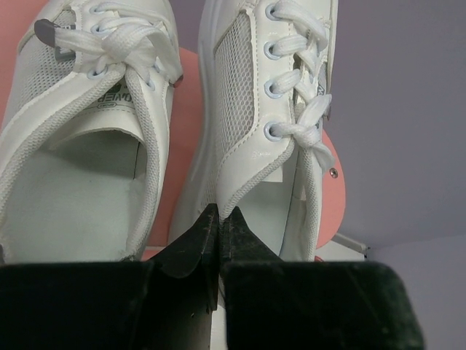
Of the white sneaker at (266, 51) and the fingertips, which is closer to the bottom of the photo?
the fingertips
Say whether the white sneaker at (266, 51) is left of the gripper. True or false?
false
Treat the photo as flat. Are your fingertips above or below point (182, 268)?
above
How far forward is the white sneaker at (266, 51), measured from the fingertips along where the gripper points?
~47mm
